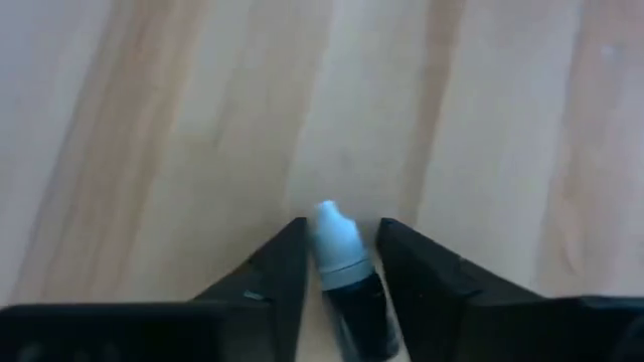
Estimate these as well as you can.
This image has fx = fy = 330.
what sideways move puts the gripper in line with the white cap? 0.4 centimetres left
